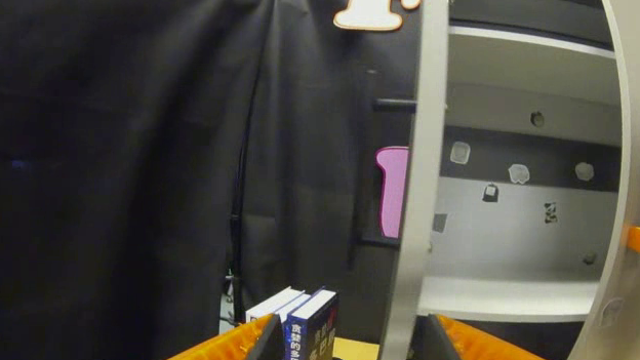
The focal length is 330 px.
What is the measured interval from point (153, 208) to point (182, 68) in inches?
12.38

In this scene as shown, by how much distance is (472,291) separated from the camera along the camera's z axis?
45.5 centimetres

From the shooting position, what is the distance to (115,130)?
0.480 m

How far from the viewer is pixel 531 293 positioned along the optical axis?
1.405 feet

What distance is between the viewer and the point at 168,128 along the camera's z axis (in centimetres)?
58.5

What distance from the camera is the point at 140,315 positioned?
563mm

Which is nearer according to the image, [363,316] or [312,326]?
[312,326]

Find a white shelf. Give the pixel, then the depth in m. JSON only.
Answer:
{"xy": [506, 298], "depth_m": 0.413}

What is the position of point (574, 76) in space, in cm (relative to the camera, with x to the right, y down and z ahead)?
(45.6, -21.5, 43.3)

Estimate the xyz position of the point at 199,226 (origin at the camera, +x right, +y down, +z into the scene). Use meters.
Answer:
(-0.266, 0.114, 0.679)

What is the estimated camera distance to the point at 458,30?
406mm

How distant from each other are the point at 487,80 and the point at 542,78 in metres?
0.116

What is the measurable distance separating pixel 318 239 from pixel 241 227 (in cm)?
19.0

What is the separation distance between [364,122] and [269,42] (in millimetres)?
342

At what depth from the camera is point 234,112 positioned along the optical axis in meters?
0.715

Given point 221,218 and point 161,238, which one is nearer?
point 161,238

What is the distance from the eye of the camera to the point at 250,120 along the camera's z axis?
76.6 centimetres

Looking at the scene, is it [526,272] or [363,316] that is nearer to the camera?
[526,272]
